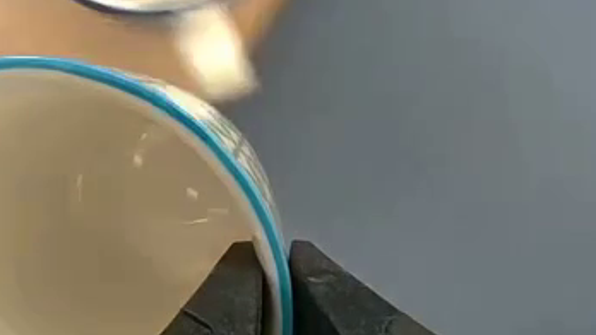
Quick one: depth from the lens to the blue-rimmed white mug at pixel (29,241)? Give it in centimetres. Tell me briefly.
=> Approximately 12.4 cm.
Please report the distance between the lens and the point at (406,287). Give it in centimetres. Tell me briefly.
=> That's 33.0 cm.
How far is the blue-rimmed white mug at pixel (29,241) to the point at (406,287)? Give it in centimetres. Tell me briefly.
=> Approximately 24.6 cm.
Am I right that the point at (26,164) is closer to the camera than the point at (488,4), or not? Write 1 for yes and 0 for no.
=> 1
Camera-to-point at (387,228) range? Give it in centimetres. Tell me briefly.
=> About 32.7 cm.
